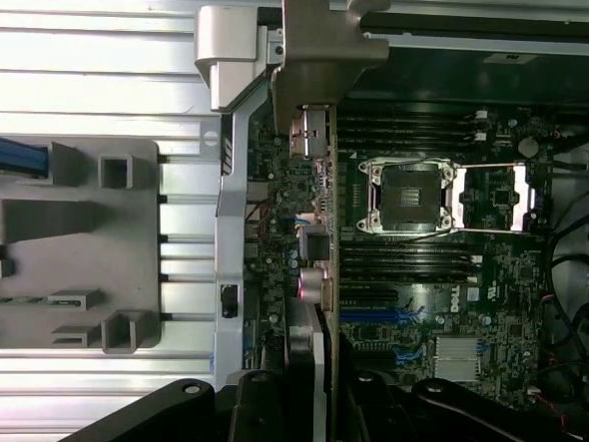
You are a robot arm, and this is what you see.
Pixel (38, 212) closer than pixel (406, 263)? Yes
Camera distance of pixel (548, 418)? Roughly 39 cm
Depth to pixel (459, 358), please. Roughly 38 cm
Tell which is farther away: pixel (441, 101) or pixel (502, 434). Pixel (441, 101)
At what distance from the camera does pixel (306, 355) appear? Roughly 12 cm
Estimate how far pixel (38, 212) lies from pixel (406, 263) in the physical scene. Roughly 32 cm
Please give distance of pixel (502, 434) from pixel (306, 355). Roughly 6 cm
